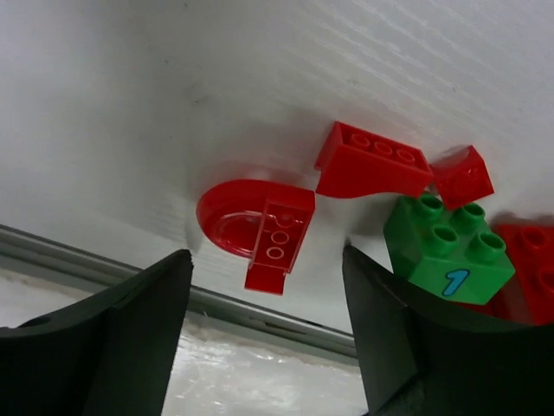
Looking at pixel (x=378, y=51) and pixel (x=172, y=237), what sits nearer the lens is pixel (x=378, y=51).
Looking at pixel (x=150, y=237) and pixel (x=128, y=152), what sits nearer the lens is pixel (x=128, y=152).
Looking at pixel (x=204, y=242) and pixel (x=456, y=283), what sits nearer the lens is pixel (x=456, y=283).
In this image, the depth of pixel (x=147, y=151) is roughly 12.2cm.
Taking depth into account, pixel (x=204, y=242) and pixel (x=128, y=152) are 5.0cm apart.
